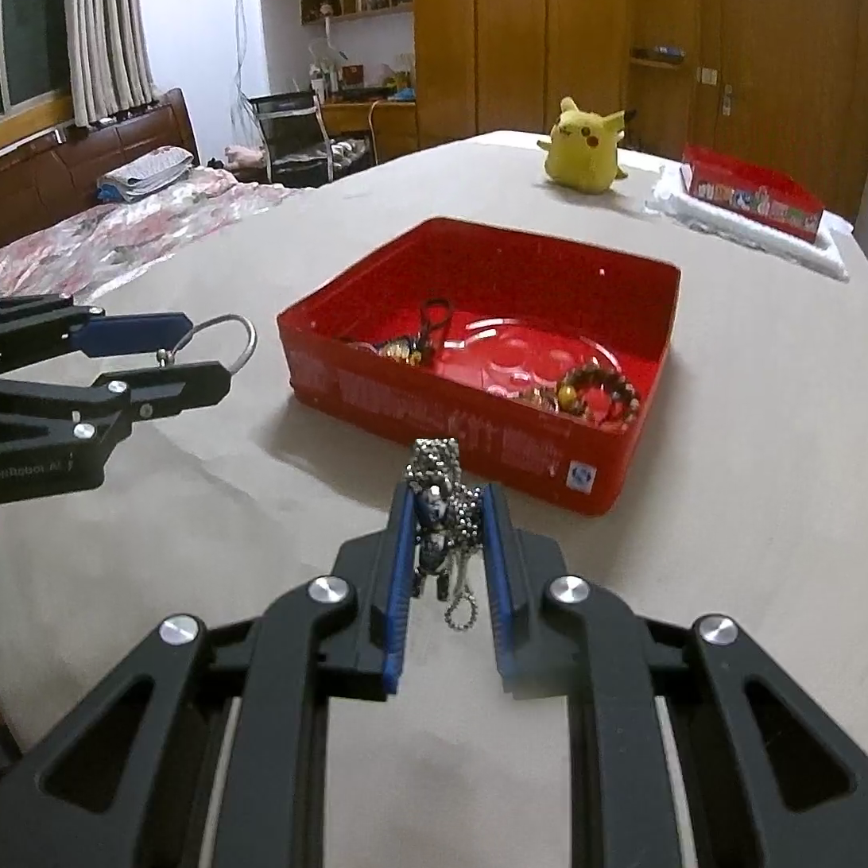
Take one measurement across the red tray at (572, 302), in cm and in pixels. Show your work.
Actual size ≈ 26.9 cm
Opposite edges: (330, 282), (652, 398)
Size in pixels = √((652 − 330)² + (398 − 282)²) = 342 px
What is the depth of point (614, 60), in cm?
170.6
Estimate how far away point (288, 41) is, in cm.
268.9
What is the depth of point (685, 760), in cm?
4.9
